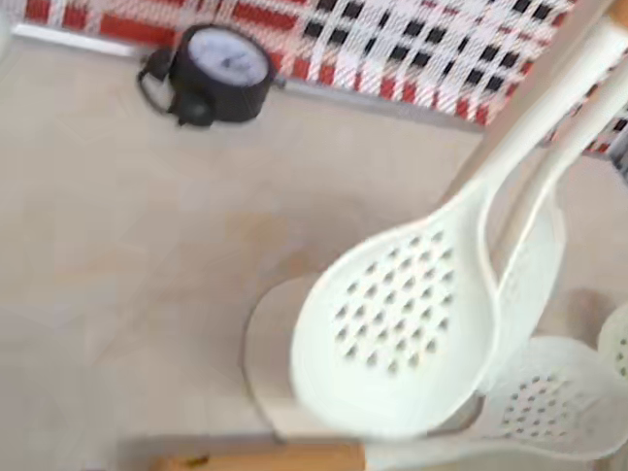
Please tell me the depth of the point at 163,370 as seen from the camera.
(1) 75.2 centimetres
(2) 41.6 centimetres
(2)
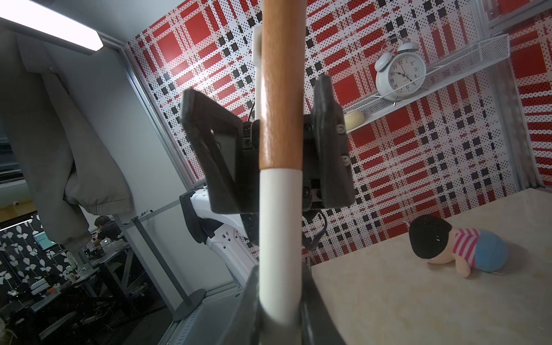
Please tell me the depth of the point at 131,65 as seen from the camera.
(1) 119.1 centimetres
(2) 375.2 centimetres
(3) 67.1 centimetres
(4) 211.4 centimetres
(3)
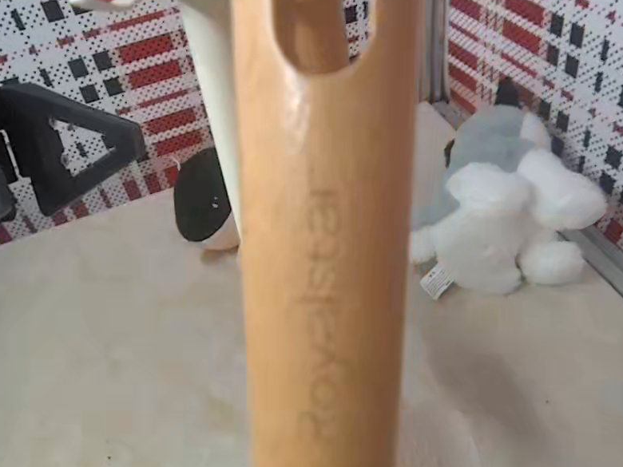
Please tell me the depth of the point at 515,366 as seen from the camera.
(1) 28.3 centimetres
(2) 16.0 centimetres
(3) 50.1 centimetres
(3)
